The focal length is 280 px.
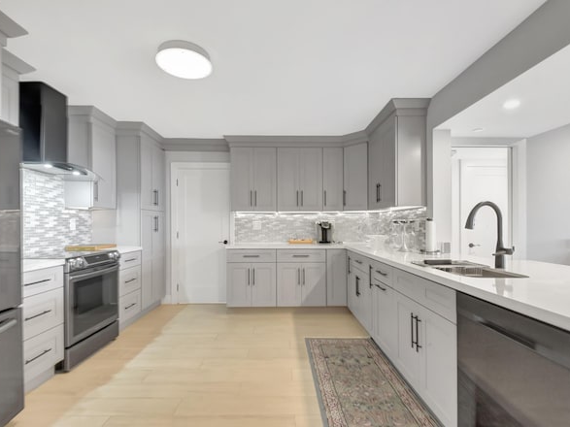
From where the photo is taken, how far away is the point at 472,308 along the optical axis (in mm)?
1375

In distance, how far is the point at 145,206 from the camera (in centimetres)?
374

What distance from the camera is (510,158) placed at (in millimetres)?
3112

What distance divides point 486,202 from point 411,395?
1431 millimetres

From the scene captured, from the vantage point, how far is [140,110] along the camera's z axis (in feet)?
10.4

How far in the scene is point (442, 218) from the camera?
9.21 ft

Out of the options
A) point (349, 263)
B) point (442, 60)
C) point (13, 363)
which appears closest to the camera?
point (13, 363)

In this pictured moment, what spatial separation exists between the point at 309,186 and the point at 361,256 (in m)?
1.42

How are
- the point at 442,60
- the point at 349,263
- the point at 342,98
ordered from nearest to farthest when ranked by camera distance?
the point at 442,60 < the point at 342,98 < the point at 349,263

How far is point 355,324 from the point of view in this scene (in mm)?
3431

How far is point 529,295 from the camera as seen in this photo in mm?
1162

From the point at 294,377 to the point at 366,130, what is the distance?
10.3 ft

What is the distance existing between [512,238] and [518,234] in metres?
0.07

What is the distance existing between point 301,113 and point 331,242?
2030 mm

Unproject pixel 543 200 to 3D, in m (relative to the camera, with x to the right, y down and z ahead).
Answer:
(2.74, -0.14, 3.03)

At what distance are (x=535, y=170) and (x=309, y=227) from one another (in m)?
2.79

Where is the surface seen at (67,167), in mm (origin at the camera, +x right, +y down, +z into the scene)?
(-2030, -430, 2586)

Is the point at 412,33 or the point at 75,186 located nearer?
the point at 412,33

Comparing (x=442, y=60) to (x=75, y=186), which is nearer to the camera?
(x=442, y=60)

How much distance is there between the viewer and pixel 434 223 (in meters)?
2.73

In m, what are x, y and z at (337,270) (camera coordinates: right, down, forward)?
(0.72, 0.79, 3.91)

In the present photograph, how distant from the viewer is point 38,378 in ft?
6.96

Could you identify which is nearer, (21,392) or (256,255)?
(21,392)
